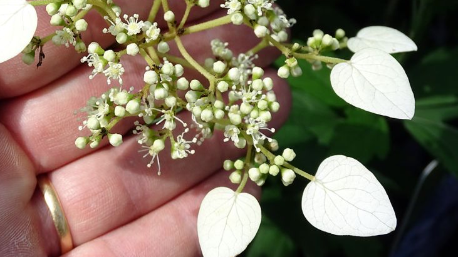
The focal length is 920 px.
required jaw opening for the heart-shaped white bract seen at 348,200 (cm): 1.9
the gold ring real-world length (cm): 2.5
